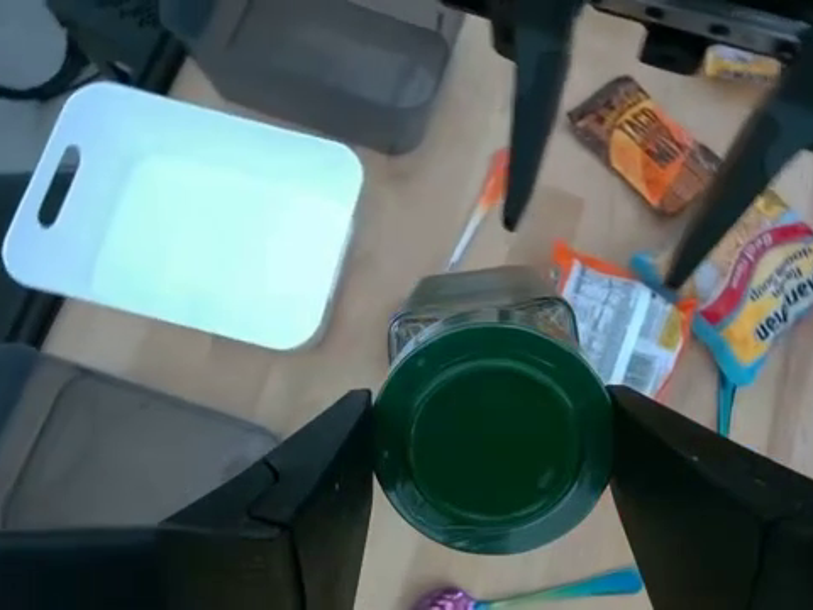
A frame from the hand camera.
nearest pick (the packet seen at (622, 126), the green lid seen at (490, 412)): the green lid
estimated width of the green lid seen at (490, 412): 0.040 m
range the green lid seen at (490, 412) to the packet seen at (622, 126): 0.418 m
